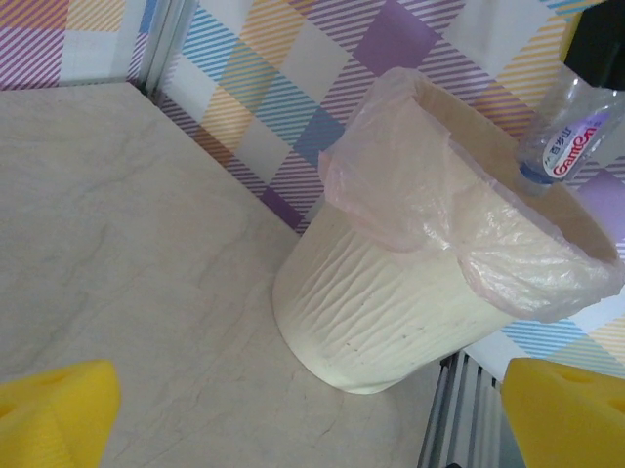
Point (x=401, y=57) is 288 millimeters above the table.
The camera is 365 millimeters above the table.
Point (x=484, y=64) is 342 millimeters above the table.
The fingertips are 290 millimeters off the table.
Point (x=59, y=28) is 81 millimeters above the table.
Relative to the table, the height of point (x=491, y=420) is 0 millimeters.
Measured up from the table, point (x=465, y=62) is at 330 millimeters.
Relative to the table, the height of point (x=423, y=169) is 277 millimeters.
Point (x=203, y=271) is 0 millimeters above the table.
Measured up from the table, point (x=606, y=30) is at 409 millimeters.
